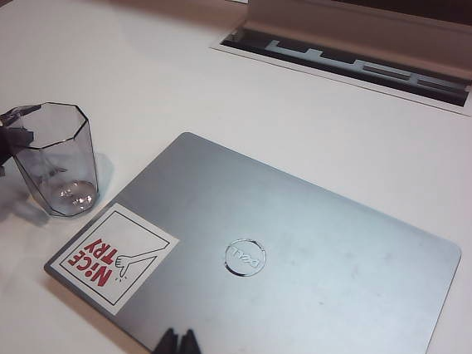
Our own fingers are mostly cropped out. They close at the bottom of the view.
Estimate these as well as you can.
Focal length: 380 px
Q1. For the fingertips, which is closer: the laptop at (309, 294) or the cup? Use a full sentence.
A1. Of the laptop and the cup, the one with less distance to the fingertips is the laptop.

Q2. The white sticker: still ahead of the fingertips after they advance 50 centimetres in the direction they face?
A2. no

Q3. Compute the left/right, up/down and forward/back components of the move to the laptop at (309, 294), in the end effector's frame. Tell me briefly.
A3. Go 8.6 centimetres right, 16.1 centimetres down and 17.5 centimetres forward.

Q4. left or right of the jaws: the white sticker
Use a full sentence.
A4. To grasp the white sticker, the jaws have to slide left.

